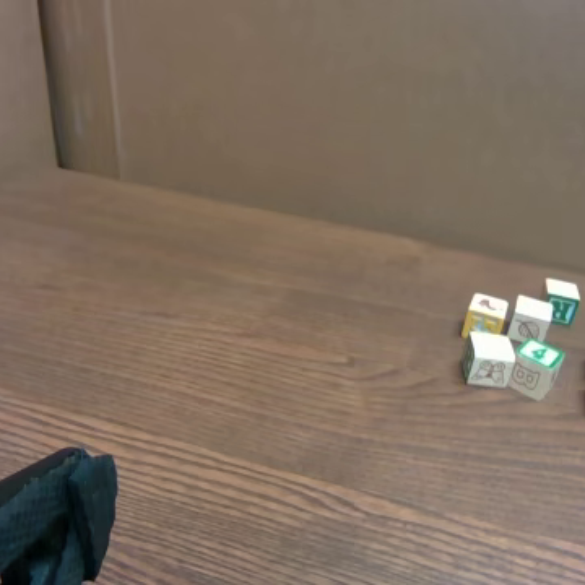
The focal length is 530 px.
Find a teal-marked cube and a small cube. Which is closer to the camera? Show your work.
Teal-marked cube: pixel (561, 291), depth ≈ 48.8 cm
Small cube: pixel (489, 359), depth ≈ 38.6 cm
Compare the depths: 38.6 < 48.8
Closer to the camera: small cube
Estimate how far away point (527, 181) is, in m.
0.586
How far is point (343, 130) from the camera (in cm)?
62.3
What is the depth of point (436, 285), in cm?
53.5
